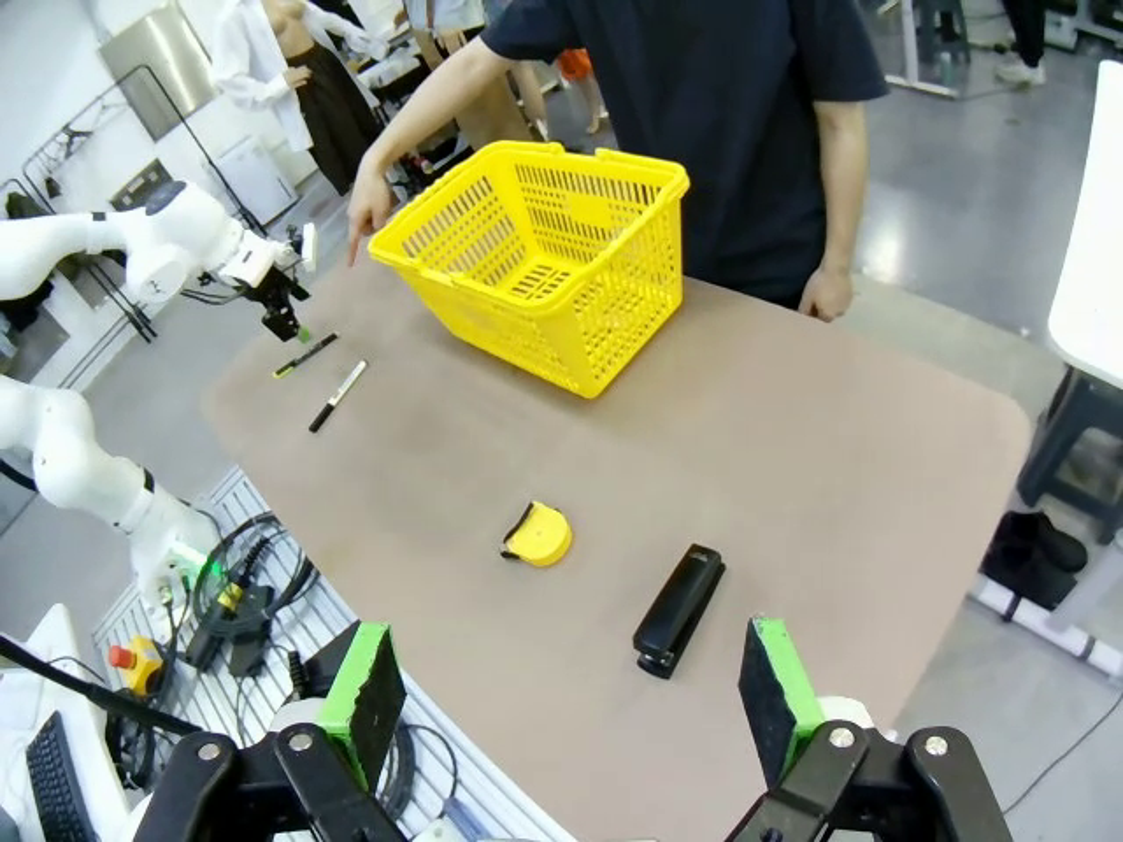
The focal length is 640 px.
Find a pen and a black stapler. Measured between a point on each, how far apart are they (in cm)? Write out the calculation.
Pen: at (334, 402), depth ≈ 89.9 cm
Black stapler: at (660, 639), depth ≈ 50.0 cm
Offset in the image plane ≈ 47.1 cm
Depth offset = 89.9 - 50.0 = 39.9 cm
Distance = sqrt(offset in the image plane^2 + depth offset^2) = sqrt(47.1^2 + 39.9^2) = 61.7 cm
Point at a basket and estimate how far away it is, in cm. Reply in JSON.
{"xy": [544, 249], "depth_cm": 92.4}
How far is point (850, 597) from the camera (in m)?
0.508
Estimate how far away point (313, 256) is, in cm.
84.2
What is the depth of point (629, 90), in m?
0.767
